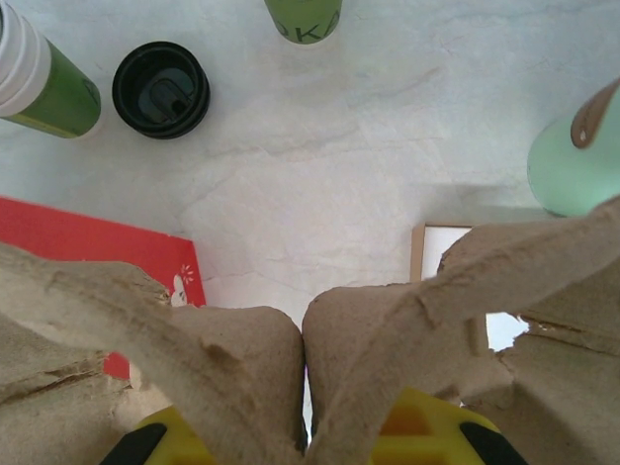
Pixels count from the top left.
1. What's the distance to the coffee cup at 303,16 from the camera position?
32.4 cm.
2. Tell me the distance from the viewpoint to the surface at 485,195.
36.6 cm.
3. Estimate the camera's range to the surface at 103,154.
39.9 cm.
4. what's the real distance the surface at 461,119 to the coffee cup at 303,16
17.4 cm.
